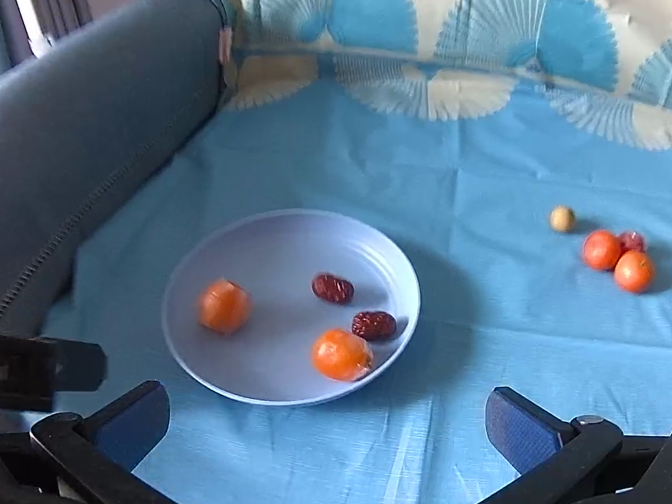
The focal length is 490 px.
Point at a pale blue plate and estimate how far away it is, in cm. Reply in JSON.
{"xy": [273, 252], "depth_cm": 42.3}
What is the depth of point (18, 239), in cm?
36.2
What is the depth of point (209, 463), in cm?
29.9
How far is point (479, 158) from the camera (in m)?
0.528
